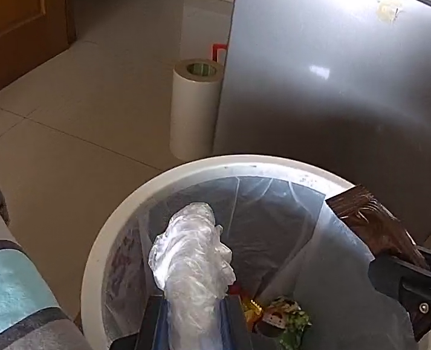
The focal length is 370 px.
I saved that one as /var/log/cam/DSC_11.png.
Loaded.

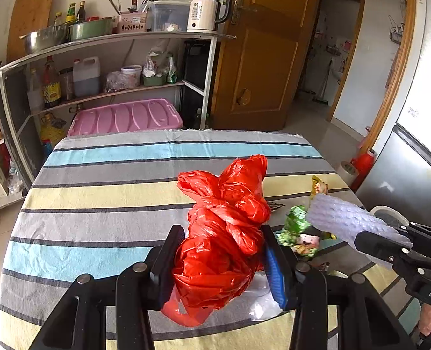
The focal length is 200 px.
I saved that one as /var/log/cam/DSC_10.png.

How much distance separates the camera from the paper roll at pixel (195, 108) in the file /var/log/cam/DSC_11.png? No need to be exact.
0.88 meters

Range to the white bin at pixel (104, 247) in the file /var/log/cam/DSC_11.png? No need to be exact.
0.22 meters

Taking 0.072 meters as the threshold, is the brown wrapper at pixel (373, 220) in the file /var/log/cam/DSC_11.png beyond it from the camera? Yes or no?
yes

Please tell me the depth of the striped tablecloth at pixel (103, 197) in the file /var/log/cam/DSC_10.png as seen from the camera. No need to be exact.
0.24 meters

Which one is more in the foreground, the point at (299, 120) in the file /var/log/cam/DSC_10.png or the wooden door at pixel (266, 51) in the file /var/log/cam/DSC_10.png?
the wooden door at pixel (266, 51) in the file /var/log/cam/DSC_10.png

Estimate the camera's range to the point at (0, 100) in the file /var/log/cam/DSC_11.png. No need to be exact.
1.13 meters

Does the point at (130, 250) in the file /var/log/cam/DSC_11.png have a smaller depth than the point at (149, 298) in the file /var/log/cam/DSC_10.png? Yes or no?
no

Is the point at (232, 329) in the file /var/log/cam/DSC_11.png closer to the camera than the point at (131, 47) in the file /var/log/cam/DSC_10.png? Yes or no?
yes

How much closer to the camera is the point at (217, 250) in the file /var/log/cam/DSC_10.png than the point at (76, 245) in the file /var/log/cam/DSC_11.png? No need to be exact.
0.68 meters

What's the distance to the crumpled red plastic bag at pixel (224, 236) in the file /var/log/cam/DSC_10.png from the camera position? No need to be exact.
0.09 meters

